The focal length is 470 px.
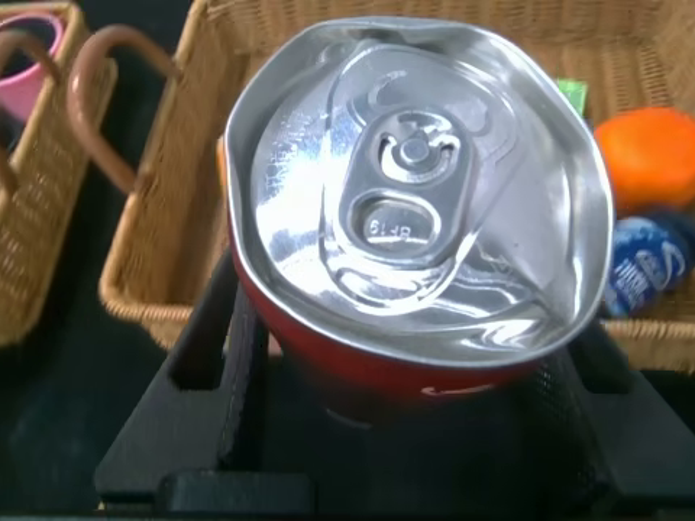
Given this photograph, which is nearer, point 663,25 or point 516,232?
point 516,232

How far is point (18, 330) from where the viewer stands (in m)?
0.339

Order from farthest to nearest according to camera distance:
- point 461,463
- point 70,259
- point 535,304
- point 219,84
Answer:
point 219,84 > point 70,259 > point 461,463 > point 535,304

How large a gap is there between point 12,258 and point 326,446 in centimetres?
25.7

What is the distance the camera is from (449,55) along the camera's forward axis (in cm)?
10.5

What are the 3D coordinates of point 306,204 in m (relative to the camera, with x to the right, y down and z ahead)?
(-0.008, -0.011, 0.090)

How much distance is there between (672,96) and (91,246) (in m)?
0.481

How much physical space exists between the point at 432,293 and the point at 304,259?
2.4 cm

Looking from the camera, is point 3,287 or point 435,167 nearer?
point 435,167

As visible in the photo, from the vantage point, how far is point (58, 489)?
29.3 cm

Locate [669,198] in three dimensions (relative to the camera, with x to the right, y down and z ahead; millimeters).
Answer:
(201, -38, 292)

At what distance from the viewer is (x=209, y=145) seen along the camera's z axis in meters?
0.399

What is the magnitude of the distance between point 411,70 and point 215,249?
28.1 cm

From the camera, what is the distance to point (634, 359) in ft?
0.892

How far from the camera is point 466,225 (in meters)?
0.088

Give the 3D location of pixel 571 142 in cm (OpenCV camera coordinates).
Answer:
(4.6, -2.4, 9.7)

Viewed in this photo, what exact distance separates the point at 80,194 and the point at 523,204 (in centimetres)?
41.2

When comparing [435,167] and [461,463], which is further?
[461,463]

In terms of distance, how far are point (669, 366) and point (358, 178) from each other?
281mm

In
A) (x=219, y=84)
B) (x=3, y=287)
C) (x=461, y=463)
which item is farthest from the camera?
(x=219, y=84)

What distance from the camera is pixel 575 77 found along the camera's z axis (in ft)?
1.315

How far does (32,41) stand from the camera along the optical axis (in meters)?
0.332

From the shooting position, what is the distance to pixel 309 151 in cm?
9.5
